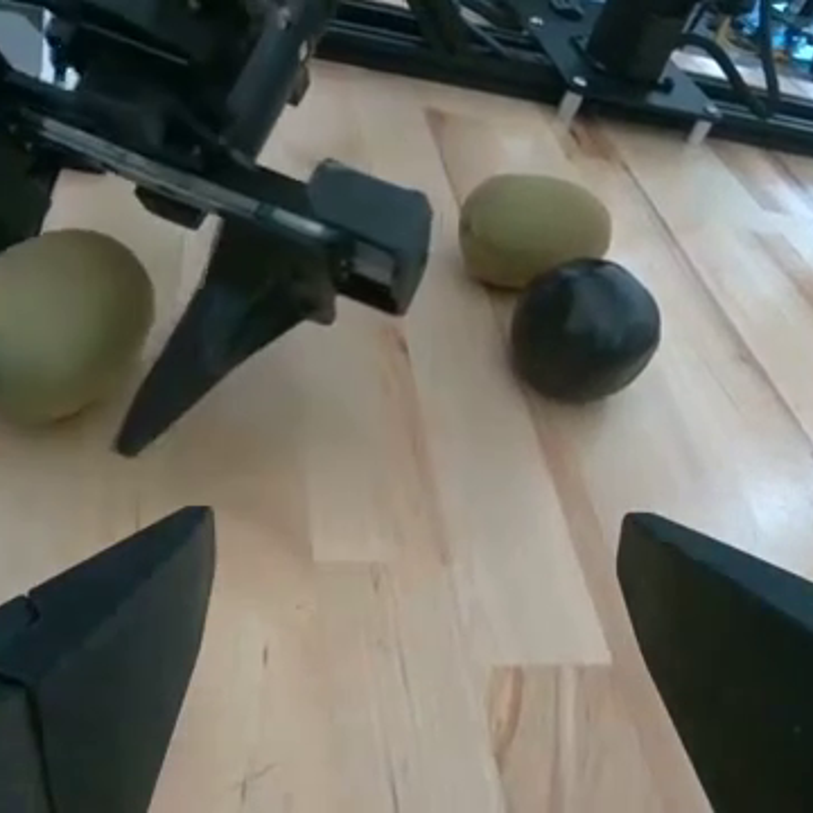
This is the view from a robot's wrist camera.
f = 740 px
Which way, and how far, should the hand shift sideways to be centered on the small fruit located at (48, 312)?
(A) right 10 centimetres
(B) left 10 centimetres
B
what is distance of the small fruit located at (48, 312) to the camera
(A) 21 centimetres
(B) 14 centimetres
A
